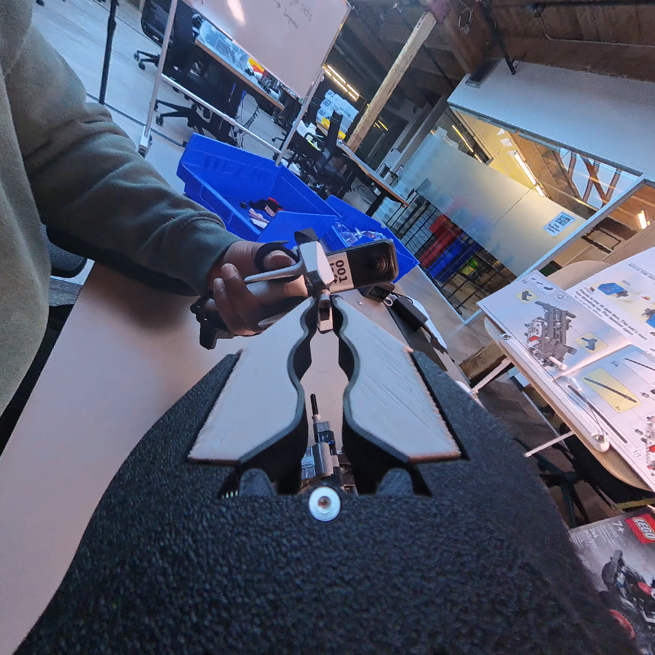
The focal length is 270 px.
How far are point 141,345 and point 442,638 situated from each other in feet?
1.005

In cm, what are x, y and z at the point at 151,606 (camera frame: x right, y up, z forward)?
(-2.6, -4.1, 4.0)

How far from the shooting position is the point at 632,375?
0.405m

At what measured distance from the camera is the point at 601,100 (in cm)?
339.3

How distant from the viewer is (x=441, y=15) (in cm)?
424.3

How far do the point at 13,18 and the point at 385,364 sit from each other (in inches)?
13.77

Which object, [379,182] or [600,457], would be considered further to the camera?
[379,182]

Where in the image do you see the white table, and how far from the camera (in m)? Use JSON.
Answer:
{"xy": [88, 372], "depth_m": 0.228}

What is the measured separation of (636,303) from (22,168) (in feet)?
2.545

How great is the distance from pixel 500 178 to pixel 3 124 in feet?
17.964

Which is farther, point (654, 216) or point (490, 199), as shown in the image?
point (490, 199)

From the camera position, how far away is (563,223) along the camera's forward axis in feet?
11.573

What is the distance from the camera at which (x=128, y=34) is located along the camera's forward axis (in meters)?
3.941

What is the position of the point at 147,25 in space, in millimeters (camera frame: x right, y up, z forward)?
(-2052, 3439, 3128)

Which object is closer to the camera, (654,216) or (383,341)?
(383,341)

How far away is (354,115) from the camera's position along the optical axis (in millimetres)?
4912

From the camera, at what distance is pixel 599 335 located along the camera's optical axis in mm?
448

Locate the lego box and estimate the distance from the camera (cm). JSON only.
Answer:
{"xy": [616, 574], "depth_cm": 37.0}

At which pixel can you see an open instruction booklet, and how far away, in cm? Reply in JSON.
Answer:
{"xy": [581, 340], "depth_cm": 45.6}

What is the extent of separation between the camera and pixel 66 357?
0.226 meters
